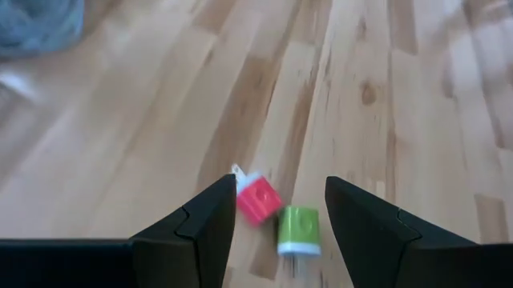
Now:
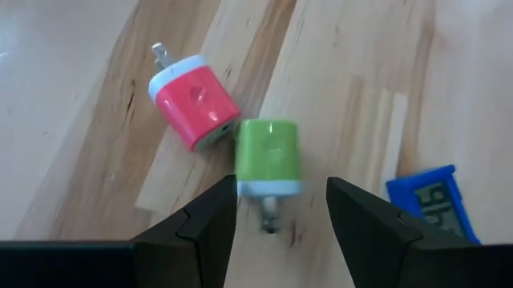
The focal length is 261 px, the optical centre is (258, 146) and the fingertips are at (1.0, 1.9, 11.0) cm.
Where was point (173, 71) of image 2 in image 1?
[245, 181]
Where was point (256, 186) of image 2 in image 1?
[290, 246]
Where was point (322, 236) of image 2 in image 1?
[341, 281]
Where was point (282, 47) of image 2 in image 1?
[301, 155]
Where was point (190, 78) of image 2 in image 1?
[254, 184]
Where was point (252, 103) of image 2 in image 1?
[286, 194]
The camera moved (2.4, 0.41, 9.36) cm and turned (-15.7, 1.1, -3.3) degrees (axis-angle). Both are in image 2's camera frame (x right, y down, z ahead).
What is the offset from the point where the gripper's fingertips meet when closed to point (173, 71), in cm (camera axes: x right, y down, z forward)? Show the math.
Match in image 1: (245, 181)
Lens distortion: small
Without the rotation = (245, 181) rotated by (15.7, -1.1, 3.3) degrees = (240, 108)
Parallax in x = 240 - 173 = 67 px
Pixels from centre = 240 - 258 = -18 px
Depth = (focal length * move right - pixels from centre * move ahead) / parallax = (261 * 2.4 - (-18) * 9.36) / 67 = (626.4 - (-168.48)) / 67 = 794.88 / 67 = 11.9 cm
Right of the camera = (x - centre x) * depth / focal length = (173 - 258) * 11.9 / 261 = -3.9 cm
Down from the camera = (y - centre y) * depth / focal length = (71 - 146) * 11.9 / 261 = -3.4 cm
Offset = (right, down, depth) - fingertips = (-3.9, -3.4, 11.9) - (1.0, 1.9, 11.0) = (-4.9, -5.3, 0.9) cm
Between the fingers? no
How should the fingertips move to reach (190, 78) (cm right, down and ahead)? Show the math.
Match in image 1: (254, 184)
Lens distortion: small
Without the rotation = (254, 184) rotated by (15.7, -1.1, 3.3) degrees = (249, 112)
Parallax in x = 249 - 190 = 59 px
Pixels from centre = 249 - 258 = -9 px
Depth = (focal length * move right - pixels from centre * move ahead) / parallax = (261 * 2.4 - (-9) * 9.36) / 59 = (626.4 - (-84.24)) / 59 = 710.64 / 59 = 12.0 cm
Right of the camera = (x - centre x) * depth / focal length = (190 - 258) * 12.0 / 261 = -3.1 cm
Down from the camera = (y - centre y) * depth / focal length = (78 - 146) * 12.0 / 261 = -3.1 cm
Offset = (right, down, depth) - fingertips = (-3.1, -3.1, 12.0) - (1.0, 1.9, 11.0) = (-4.1, -5.0, 1.0) cm
Between the fingers? no
